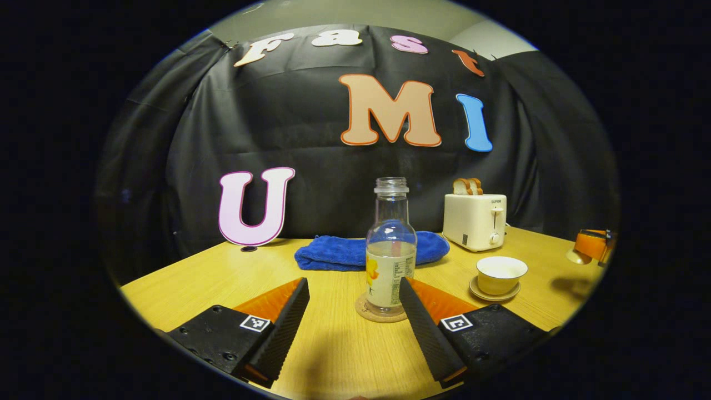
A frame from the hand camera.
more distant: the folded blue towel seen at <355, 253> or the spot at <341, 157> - The spot at <341, 157>
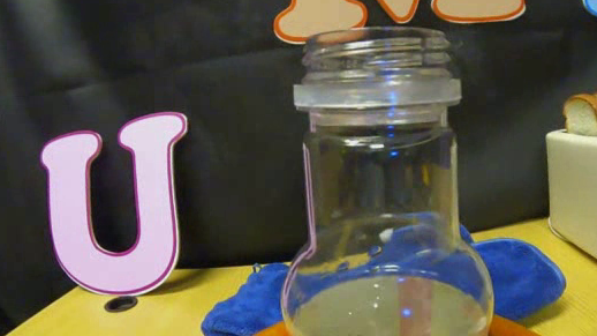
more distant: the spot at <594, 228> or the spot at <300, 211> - The spot at <300, 211>
